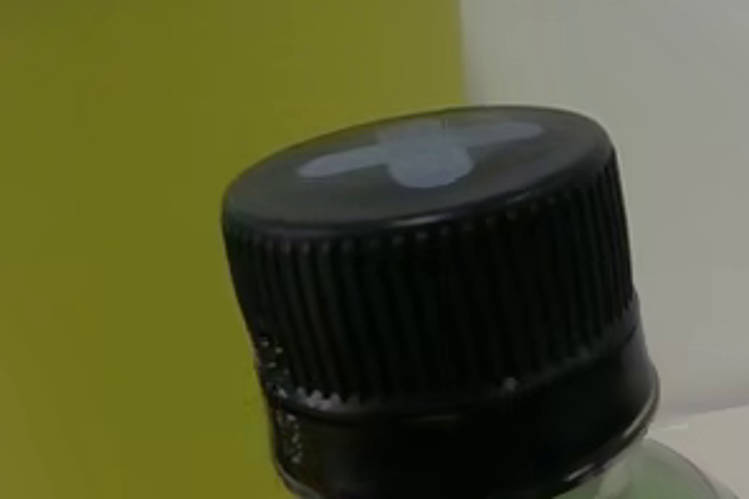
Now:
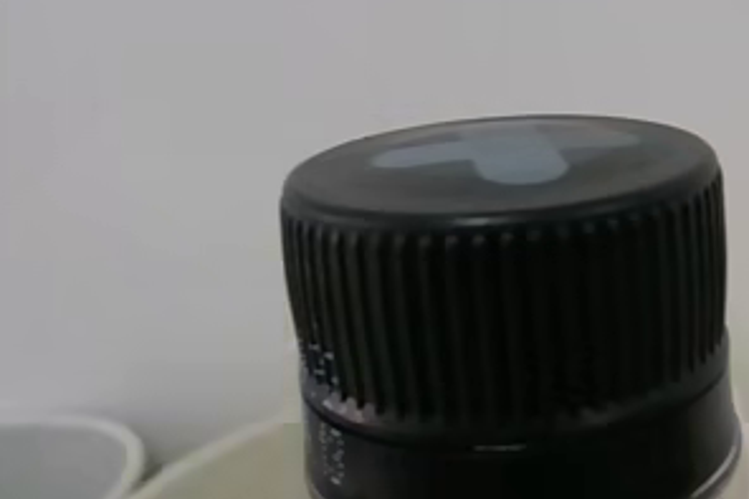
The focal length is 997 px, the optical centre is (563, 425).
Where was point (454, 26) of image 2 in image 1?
out of view
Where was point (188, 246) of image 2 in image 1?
out of view
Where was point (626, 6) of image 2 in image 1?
out of view
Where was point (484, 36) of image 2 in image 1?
out of view
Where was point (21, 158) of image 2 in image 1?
out of view
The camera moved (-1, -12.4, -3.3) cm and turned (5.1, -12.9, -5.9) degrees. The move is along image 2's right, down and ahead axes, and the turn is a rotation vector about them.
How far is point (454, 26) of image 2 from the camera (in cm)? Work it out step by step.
In image 1: out of view, so can't triangulate
Depth: about 34.1 cm
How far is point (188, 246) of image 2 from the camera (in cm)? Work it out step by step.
In image 1: out of view, so can't triangulate
Depth: about 38.9 cm
